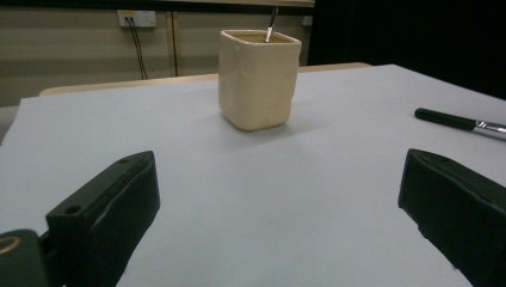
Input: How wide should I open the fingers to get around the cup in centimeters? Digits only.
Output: 9.7
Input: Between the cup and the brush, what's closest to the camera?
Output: cup
